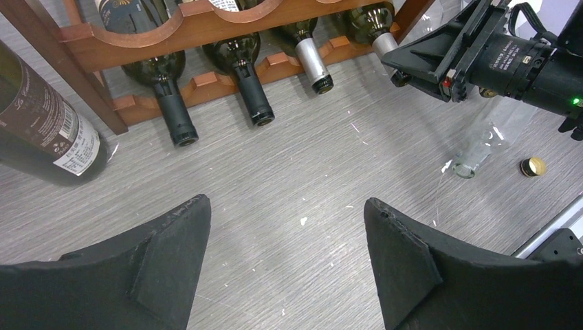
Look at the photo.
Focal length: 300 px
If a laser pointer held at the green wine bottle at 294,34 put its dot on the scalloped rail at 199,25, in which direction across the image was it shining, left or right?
left
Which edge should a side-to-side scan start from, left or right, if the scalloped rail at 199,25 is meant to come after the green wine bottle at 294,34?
right
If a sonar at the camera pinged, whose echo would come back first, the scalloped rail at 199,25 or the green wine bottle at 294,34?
the scalloped rail
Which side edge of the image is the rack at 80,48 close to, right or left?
left
